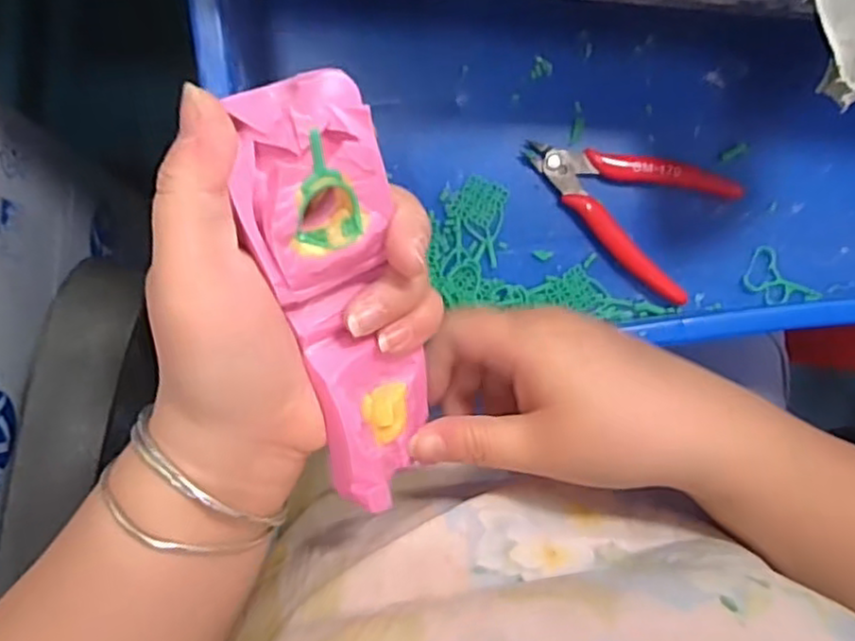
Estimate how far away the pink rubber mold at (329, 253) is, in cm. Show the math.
Endpoints: (276, 82), (388, 508)
True size ≈ 14.7 cm
Size in pixels = √((388 - 276)² + (508 - 82)²) = 440 px
Focal length ≈ 690 px
Depth = focal length × true size / size in pixels = 690 × 14.7 / 440 = 23.1 cm
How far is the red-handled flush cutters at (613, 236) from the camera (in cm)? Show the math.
Endpoints: (525, 144), (687, 302)
True size ≈ 12.8 cm
Size in pixels = √((687 - 525)² + (302 - 144)²) = 226 px
Depth = focal length × true size / size in pixels = 690 × 12.8 / 226 = 39.1 cm
